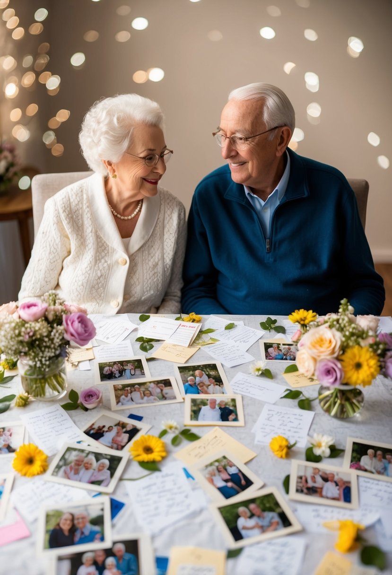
I'd like the distance from the camera to the handwritten note card at 162,498.
(a) 1.28 metres
(b) 0.84 metres
(c) 2.99 metres
(d) 1.96 metres
Answer: a
Say which is nearer to the lens: the pearl necklace or the yellow note card at 213,446.
(a) the pearl necklace
(b) the yellow note card
Answer: b
What depth does the camera see the glass vase at 43,379 at?
(a) 0.15 metres
(b) 0.69 metres
(c) 0.32 metres
(d) 1.48 metres
Answer: d
Please report the distance between the lens and the man's eyeglasses at 238,138.
(a) 1.17 metres
(b) 1.95 metres
(c) 5.41 metres
(d) 3.24 metres
Answer: b
Tell me the distance between the yellow note card at 213,446 and the photo of a man and woman at 256,518.
(a) 0.17 metres
(b) 0.12 metres
Answer: a
Measure the pearl necklace at 131,214 to the spot at pixel 162,395, straight line.
(a) 1.45 metres
(b) 0.67 metres
(c) 0.46 metres
(d) 0.99 metres
Answer: b
